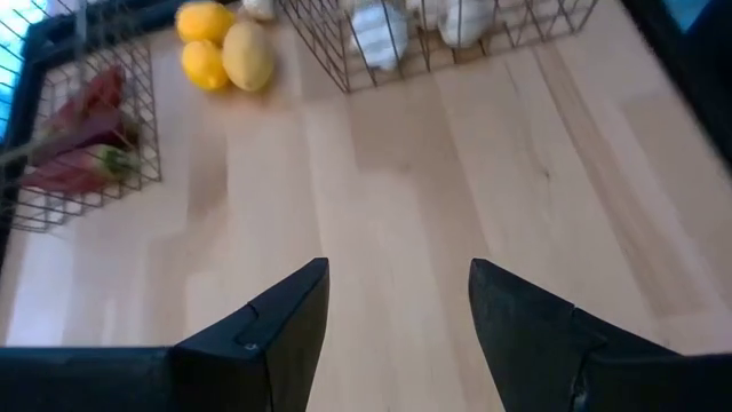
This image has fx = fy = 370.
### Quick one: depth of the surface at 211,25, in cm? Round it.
Roughly 41 cm from the viewpoint.

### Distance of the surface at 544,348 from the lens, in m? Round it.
The surface at 544,348 sits about 0.07 m away.

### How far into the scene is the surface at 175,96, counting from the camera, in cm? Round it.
Somewhere near 45 cm.

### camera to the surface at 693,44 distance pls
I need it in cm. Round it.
The camera is 31 cm from the surface at 693,44.

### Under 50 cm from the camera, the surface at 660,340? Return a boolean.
true

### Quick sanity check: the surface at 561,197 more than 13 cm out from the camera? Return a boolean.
true

